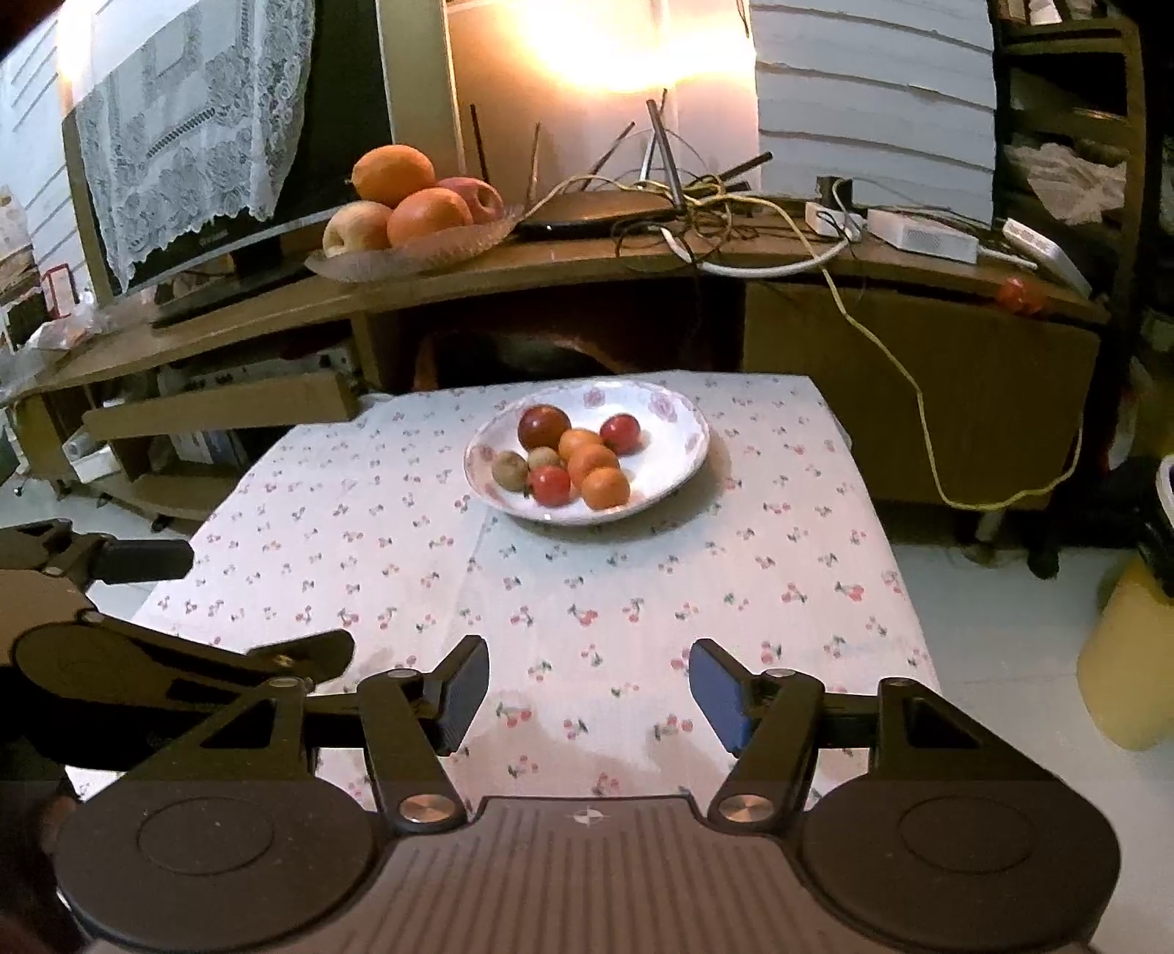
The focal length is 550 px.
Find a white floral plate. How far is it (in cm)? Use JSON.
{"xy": [674, 432], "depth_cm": 36.4}
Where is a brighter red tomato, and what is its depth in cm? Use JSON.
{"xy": [548, 481], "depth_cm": 32.3}
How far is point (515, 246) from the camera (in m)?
0.483
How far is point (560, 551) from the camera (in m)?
0.309
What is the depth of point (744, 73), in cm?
50.0
